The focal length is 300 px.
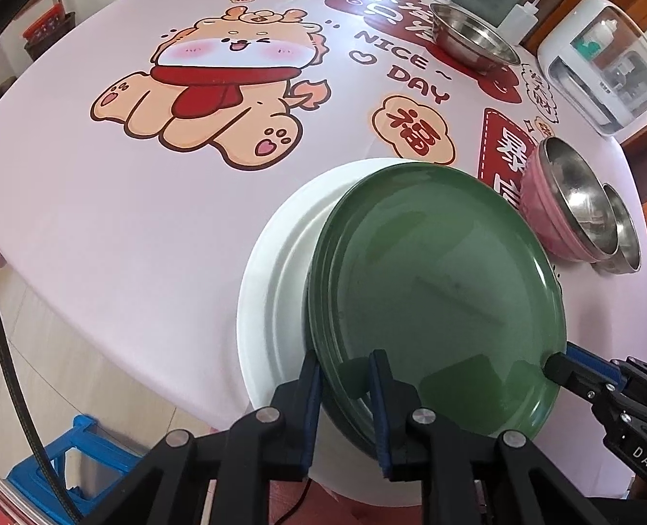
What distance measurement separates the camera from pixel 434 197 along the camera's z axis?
6.22 inches

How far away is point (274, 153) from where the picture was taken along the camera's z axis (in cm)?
20.0

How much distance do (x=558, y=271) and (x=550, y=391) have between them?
15.0 centimetres

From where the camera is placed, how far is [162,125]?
0.19 metres

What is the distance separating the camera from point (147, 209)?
0.17 m

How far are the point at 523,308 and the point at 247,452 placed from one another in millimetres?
178

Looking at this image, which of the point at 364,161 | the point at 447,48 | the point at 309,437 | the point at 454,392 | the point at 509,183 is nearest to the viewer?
the point at 309,437

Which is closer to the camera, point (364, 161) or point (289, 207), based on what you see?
point (289, 207)

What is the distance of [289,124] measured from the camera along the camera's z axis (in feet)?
0.69

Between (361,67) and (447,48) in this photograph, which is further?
(447,48)

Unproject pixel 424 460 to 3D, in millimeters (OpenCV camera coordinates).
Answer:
(25, 50, 59)

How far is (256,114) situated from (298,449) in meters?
0.22

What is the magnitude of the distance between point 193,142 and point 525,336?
263 millimetres

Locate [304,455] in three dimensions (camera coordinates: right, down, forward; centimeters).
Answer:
(-0.5, 4.9, 6.4)

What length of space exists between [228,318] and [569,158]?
1.060 feet

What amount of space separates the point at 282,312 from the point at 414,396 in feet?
0.24

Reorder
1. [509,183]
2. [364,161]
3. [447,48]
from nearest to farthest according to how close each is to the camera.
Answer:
[364,161], [509,183], [447,48]

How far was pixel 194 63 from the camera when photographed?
0.22 m

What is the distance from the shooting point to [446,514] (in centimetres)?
3.8

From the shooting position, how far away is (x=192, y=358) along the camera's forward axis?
14.9 cm

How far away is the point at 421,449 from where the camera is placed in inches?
2.49

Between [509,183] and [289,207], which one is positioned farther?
[509,183]

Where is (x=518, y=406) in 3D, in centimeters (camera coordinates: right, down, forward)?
(11.5, 8.4, 13.3)
